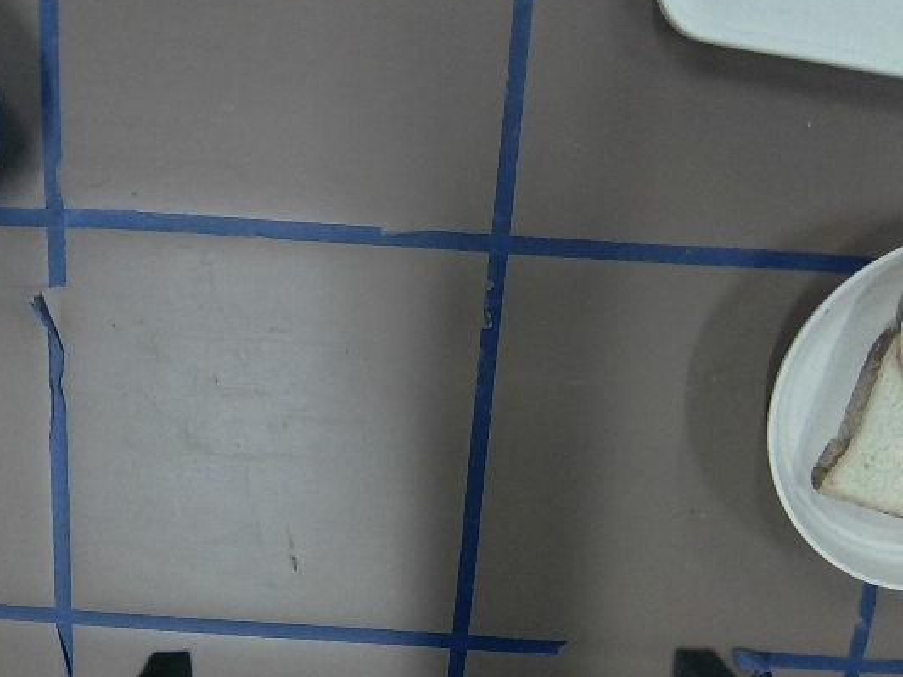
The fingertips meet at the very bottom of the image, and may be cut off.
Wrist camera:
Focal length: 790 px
Q: gripper pushed 120 mm where it points... still short of the bread? Write 1 for yes and 0 for no.
A: 1
Q: How far must the arm move sideways so the gripper is aligned with the plate located at (859, 538)? No need to be exact.
A: Right: 266 mm
Q: If the gripper moves 200 mm in the direction it points, is it still short of the plate located at (859, 538), or not? Write 1 for yes and 0 for no.
A: 1
Q: Estimate the left/right move needed to align the gripper with the bread. No need to be exact.
A: Right: 252 mm
